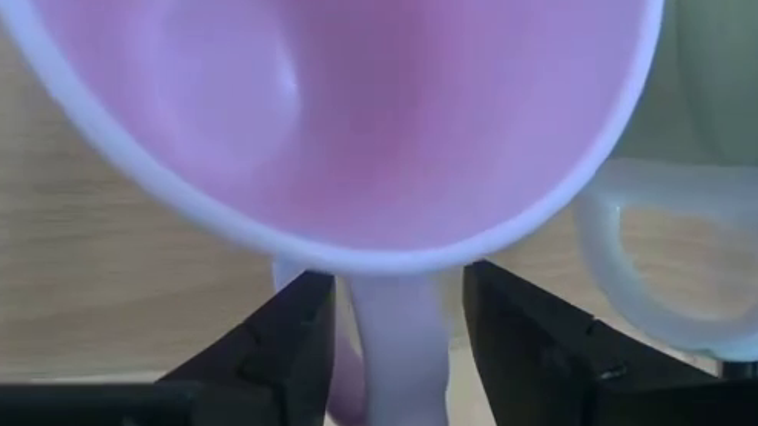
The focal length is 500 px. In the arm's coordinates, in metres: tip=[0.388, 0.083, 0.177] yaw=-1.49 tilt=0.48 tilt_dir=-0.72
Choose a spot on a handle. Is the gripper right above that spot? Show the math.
Handle: pixel (746, 198)
Going straight down, the gripper lands at: (331, 247)
Offset right in the image ≈ 0.068 m
Offset up in the image ≈ 0.017 m
Image right, in the arm's axes = (cos(yaw), sin(yaw)) = (cos(-1.49), sin(-1.49)) = (0.081, -0.997)
Image up, in the arm's axes = (-sin(yaw), cos(yaw)) = (0.997, 0.081)
Move = offset right × image right + offset up × image up = 0.068 × (0.081, -0.997) + 0.017 × (0.997, 0.081) = (0.022, -0.066) m
Goal = tip + move = (0.388, 0.083) + (0.022, -0.066) = (0.410, 0.017) m
Length of the move = √(0.022² + (-0.066)²) = 0.070 m
Lined up (within 0.02 m)? 0.070 ≥ 0.02, so no
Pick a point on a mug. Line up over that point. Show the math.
Mug: pixel (355, 78)
Going straight down, the gripper lands at: (331, 247)
Offset right in the image ≈ 0.000 m
Offset up in the image ≈ 0.047 m
Image right, in the arm's axes = (cos(yaw), sin(yaw)) = (cos(-1.49), sin(-1.49)) = (0.081, -0.997)
Image up, in the arm's axes = (-sin(yaw), cos(yaw)) = (0.997, 0.081)
Move = offset right × image right + offset up × image up = 0.000 × (0.081, -0.997) + 0.047 × (0.997, 0.081) = (0.047, 0.004) m
Goal = tip + move = (0.388, 0.083) + (0.047, 0.004) = (0.435, 0.087) m
Length of the move = √(0.047² + 0.004²) = 0.047 m
Lined up before moving (within 0.02 m)? 0.047 ≥ 0.02, so no
